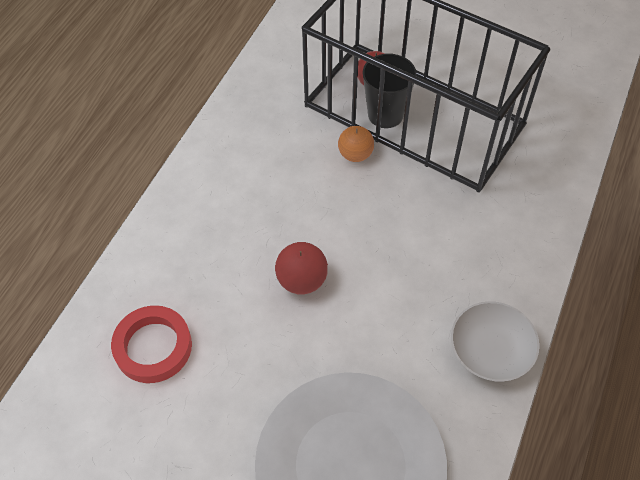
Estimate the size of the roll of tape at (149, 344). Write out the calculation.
Actual size ≈ 11.1 cm
Edge pixels: (116, 362), (187, 326)
Apparent size = √((187 - 116)² + (362 - 326)²) = 80 px
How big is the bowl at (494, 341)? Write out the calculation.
Actual size ≈ 12.3 cm
Edge pixels: (463, 310), (525, 372)
Apparent size = √((525 - 463)² + (372 - 310)²) = 88 px
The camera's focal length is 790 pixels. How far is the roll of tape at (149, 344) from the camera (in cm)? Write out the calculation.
Distance from the camera = focal length · actual size / apparent size = 790 · 11.1 / 80 = 109.6 cm
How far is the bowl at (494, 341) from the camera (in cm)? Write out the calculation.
Distance from the camera = focal length · actual size / apparent size = 790 · 12.3 / 88 = 110.4 cm
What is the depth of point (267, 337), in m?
1.158
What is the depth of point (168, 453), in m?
1.066
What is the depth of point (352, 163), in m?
1.330
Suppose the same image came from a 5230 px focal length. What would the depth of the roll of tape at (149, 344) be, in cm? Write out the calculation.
Distance from the camera = focal length · actual size / apparent size = 5230 · 11.1 / 80 = 725.7 cm
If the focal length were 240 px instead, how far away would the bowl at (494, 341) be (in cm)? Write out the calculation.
Distance from the camera = focal length · actual size / apparent size = 240 · 12.3 / 88 = 33.5 cm
